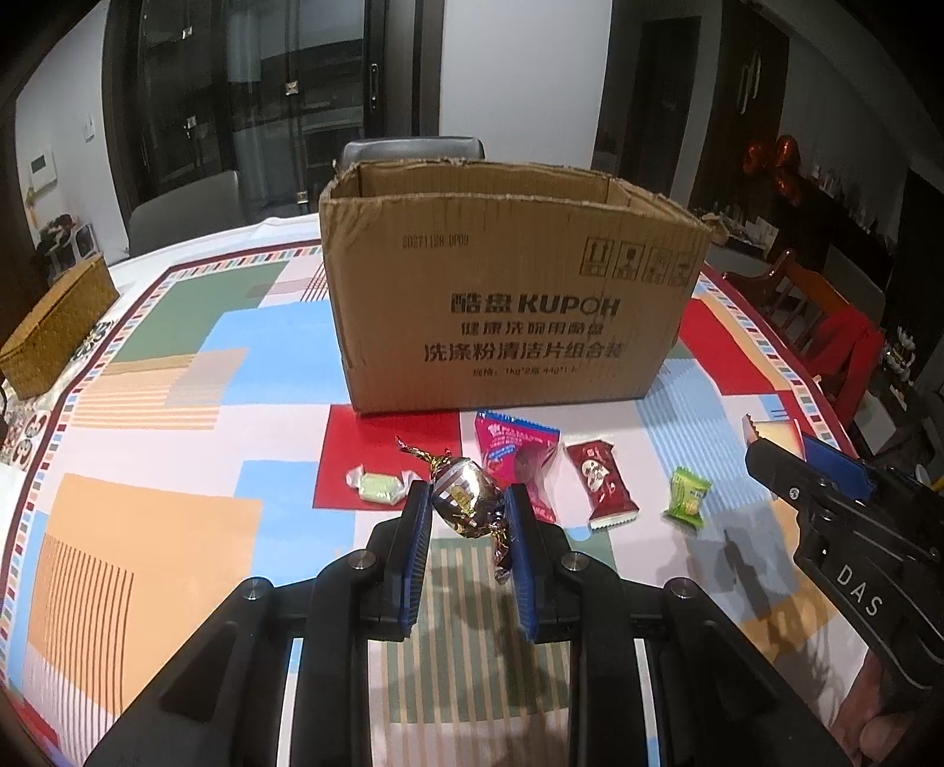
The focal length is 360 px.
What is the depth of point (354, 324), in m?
0.192
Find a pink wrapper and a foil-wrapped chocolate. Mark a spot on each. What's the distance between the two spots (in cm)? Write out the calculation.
Pink wrapper: pixel (516, 448), depth: about 20.3 cm
Foil-wrapped chocolate: pixel (466, 499), depth: about 11.3 cm
Offset across the image: about 2.8 cm
Depth offset = 20.3 - 11.3 = 9.0 cm
Straight-line distance = sqrt(offset across the image^2 + depth offset^2) = sqrt(2.8^2 + 9.0^2) = 9.4 cm
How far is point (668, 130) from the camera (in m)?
1.883
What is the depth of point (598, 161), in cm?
267.0
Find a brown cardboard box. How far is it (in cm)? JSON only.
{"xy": [479, 283], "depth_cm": 18.3}
